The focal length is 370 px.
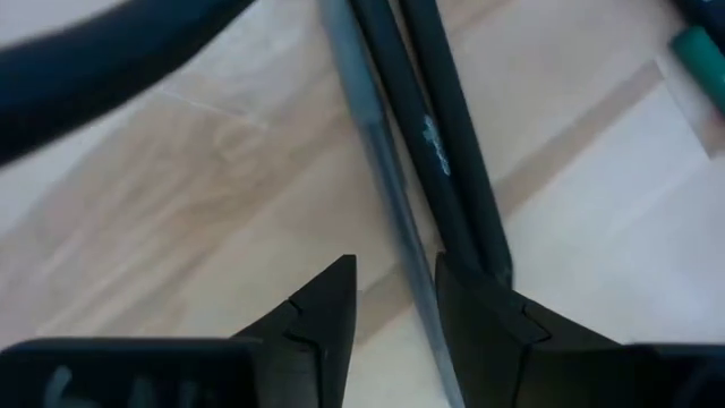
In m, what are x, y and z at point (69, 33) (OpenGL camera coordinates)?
(-0.083, 0.049, -0.102)

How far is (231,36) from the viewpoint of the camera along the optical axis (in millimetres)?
108

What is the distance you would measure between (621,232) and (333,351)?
11.7cm

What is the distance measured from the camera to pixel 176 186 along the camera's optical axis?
114 millimetres

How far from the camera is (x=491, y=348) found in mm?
70

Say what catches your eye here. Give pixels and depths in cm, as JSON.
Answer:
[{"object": "thin grey pen", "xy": [385, 180], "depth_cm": 11.6}]

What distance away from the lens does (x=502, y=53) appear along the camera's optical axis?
0.380 feet

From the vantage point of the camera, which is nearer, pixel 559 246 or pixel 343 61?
pixel 343 61

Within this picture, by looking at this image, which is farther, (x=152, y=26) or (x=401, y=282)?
(x=401, y=282)

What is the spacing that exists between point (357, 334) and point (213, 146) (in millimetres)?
79

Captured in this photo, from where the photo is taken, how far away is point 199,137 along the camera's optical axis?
112mm

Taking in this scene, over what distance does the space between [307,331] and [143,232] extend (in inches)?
3.24

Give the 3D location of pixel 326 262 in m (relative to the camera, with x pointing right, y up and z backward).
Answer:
(-0.013, -0.018, -0.123)

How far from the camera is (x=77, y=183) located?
0.11 meters

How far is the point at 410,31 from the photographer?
0.11 metres

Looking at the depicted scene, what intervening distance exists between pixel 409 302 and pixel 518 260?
0.135 ft

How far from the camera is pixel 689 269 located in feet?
0.45
